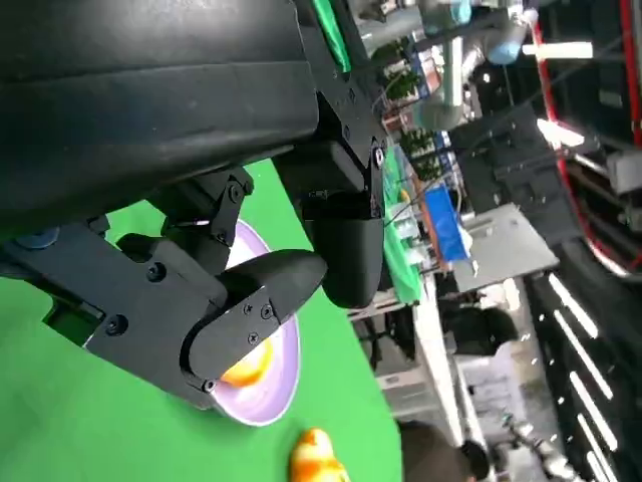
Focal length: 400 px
At which pixel can you see the plate, and how far away, in cm?

(286,386), 40 cm

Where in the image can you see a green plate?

I don't see any green plate in this image.

